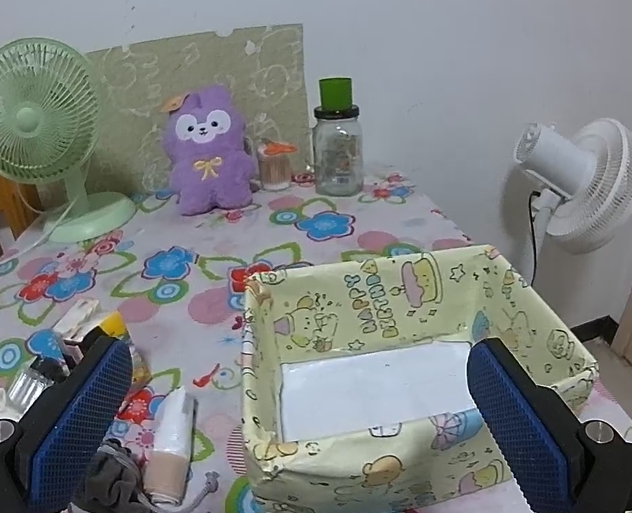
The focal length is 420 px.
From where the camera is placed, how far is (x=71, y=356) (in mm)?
297

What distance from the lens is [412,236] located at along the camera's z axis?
54.9 centimetres

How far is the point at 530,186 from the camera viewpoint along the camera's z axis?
906 millimetres

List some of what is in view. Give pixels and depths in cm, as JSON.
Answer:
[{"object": "yellow box", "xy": [337, 480], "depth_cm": 18.0}]

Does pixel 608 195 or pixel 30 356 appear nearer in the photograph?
pixel 30 356

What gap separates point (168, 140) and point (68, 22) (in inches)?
12.26

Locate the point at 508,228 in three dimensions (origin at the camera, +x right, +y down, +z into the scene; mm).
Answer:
(468, -62, 950)

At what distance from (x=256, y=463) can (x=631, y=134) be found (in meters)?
0.849

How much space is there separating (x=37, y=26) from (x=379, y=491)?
85.0 centimetres

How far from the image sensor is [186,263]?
51.9 centimetres

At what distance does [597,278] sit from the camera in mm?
1120

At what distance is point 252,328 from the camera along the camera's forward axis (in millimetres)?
254

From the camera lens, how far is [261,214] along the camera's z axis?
2.095ft

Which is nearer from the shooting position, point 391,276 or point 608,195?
point 391,276

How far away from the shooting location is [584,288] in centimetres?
112.7

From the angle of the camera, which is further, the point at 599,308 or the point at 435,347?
the point at 599,308

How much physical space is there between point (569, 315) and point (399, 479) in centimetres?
125.2

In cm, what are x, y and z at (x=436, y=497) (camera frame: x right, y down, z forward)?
(7.5, 14.9, 22.2)
